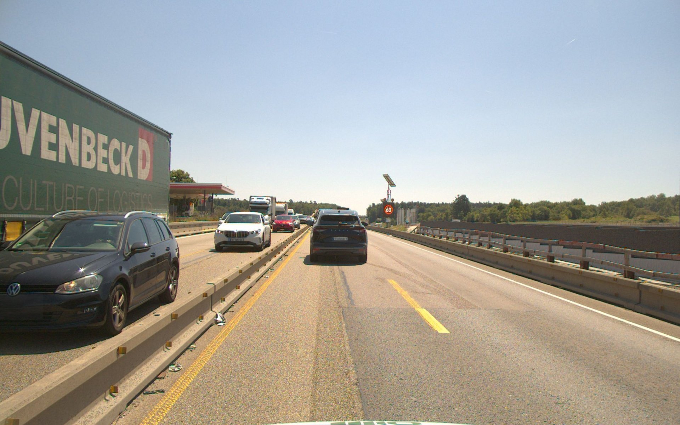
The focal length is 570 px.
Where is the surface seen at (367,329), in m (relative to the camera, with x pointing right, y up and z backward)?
(0.30, -1.56, -7.75)

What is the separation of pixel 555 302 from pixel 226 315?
19.8 ft

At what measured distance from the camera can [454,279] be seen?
45.0 feet

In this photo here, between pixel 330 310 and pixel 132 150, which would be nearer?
pixel 330 310

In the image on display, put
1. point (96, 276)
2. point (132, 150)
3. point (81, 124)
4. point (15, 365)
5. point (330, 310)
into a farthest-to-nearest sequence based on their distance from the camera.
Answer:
point (132, 150)
point (81, 124)
point (330, 310)
point (96, 276)
point (15, 365)

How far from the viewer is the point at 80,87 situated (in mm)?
12160

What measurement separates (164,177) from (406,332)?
13.2m

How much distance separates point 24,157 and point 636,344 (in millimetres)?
9929

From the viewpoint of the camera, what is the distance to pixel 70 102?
459 inches

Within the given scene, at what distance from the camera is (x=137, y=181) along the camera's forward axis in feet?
52.6

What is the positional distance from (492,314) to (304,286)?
4.47 m

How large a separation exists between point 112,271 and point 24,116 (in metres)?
4.31

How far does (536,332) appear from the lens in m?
7.62

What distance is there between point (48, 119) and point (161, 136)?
7.26 meters

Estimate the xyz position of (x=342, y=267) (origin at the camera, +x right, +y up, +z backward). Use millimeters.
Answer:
(-79, -1604, -16308)

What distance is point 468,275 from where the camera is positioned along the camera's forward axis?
14692 millimetres

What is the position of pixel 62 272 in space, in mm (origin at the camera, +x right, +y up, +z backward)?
(-3418, -731, -6913)

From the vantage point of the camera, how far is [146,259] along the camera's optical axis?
315 inches

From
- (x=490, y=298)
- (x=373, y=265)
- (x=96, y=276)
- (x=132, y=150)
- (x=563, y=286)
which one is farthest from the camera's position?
(x=373, y=265)

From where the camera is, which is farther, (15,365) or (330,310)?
(330,310)

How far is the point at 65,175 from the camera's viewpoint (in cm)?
1154

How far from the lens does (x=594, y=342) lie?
705cm

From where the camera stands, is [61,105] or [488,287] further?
[488,287]
